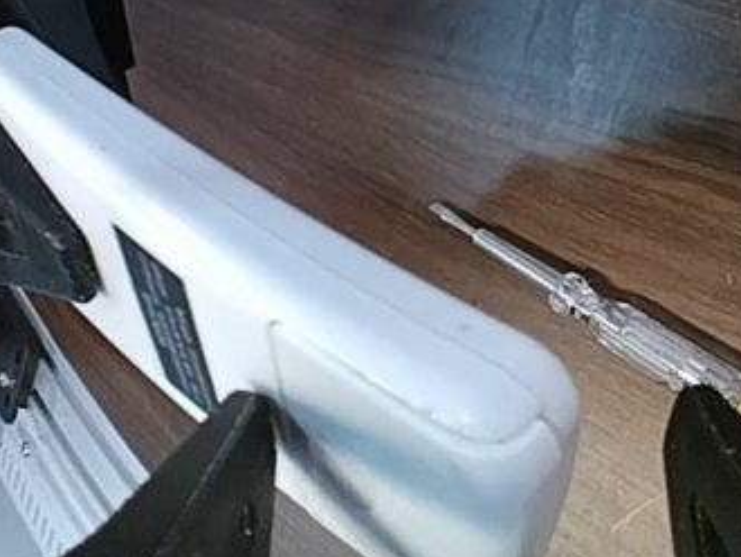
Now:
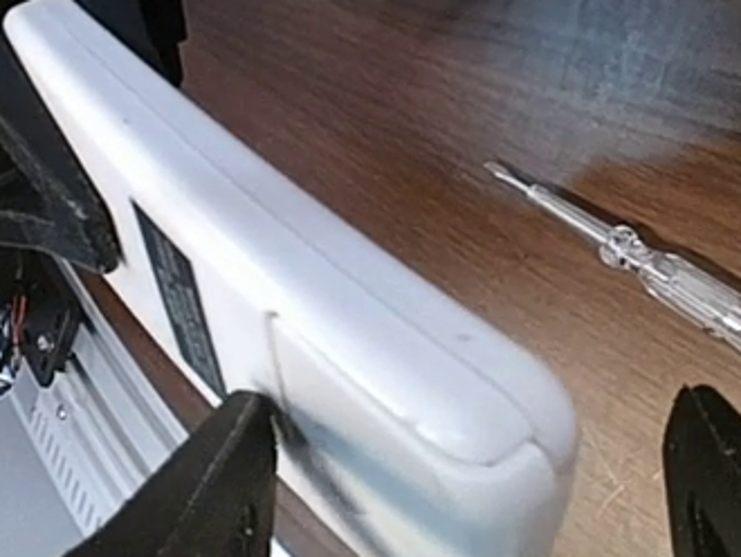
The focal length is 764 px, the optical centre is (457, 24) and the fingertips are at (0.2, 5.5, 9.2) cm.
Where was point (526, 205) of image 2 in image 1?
[473, 249]
